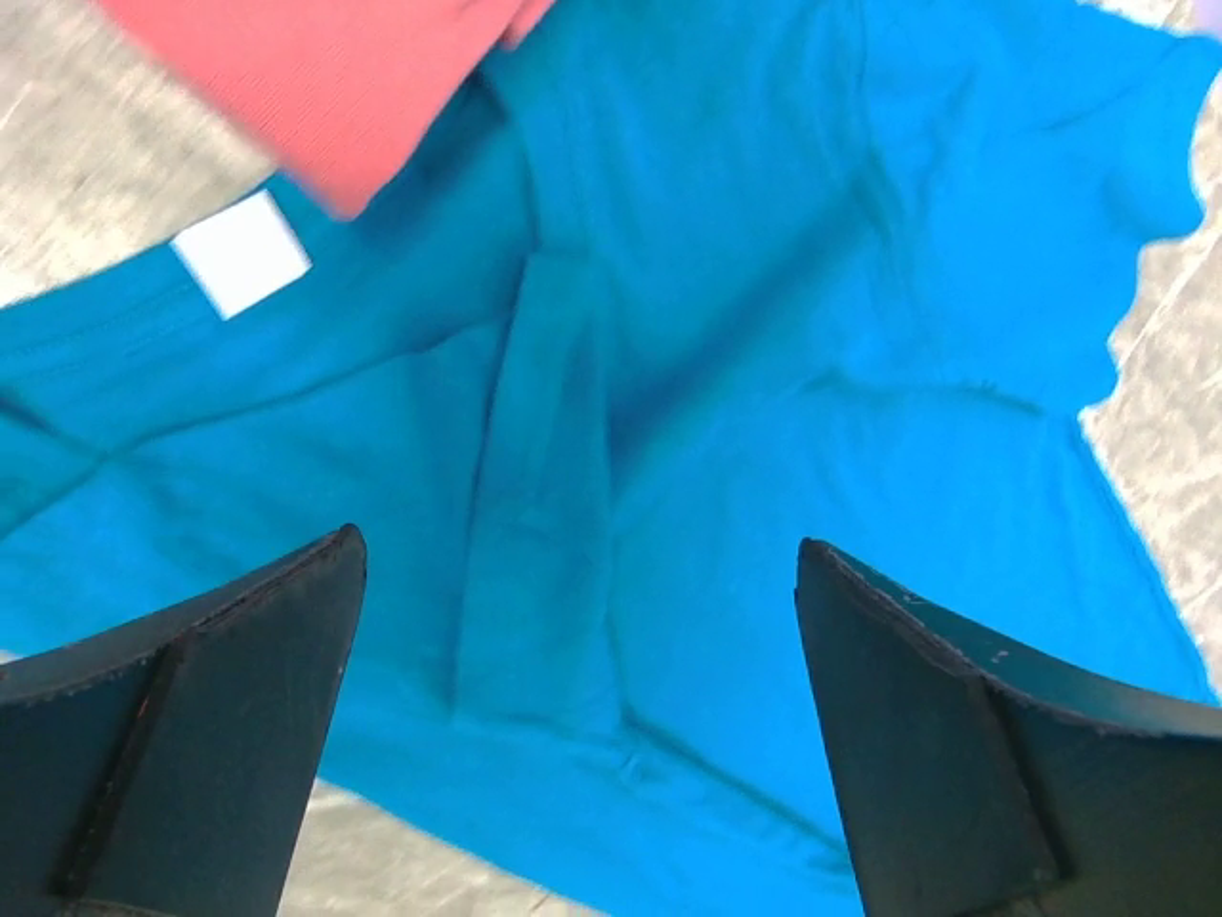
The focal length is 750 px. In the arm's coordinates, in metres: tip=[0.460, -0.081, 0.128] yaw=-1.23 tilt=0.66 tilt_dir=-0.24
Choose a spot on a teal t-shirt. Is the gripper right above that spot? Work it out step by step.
Teal t-shirt: at (764, 383)
Where the gripper would land: (460, 411)
Gap right in the picture: about 0.112 m
Gap up in the picture: about 0.002 m
Picture right, in the arm's axes = (cos(yaw), sin(yaw)) = (cos(-1.23), sin(-1.23)) = (0.334, -0.942)
Picture up, in the arm's axes = (-sin(yaw), cos(yaw)) = (0.942, 0.334)
Move = gap right * picture right + gap up * picture up = 0.112 * (0.334, -0.942) + 0.002 * (0.942, 0.334) = (0.039, -0.105) m
Target = tip + move = (0.460, -0.081) + (0.039, -0.105) = (0.499, -0.186) m
Length of the move = sqrt(0.039^2 + (-0.105)^2) = 0.112 m
Lined up (within 0.02 m)? 0.112 >= 0.02, so no
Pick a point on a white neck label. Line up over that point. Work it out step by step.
White neck label: at (239, 255)
Where the gripper would land: (460, 411)
Gap right in the picture: about -0.059 m
Gap up in the picture: about 0.052 m
Picture right, in the arm's axes = (cos(yaw), sin(yaw)) = (cos(-1.23), sin(-1.23)) = (0.334, -0.942)
Picture up, in the arm's axes = (-sin(yaw), cos(yaw)) = (0.942, 0.334)
Move = gap right * picture right + gap up * picture up = -0.059 * (0.334, -0.942) + 0.052 * (0.942, 0.334) = (0.029, 0.073) m
Target = tip + move = (0.460, -0.081) + (0.029, 0.073) = (0.489, -0.008) m
Length of the move = sqrt(0.029^2 + 0.073^2) = 0.079 m
Lined up to begin with (within 0.02 m)? 0.079 >= 0.02, so no
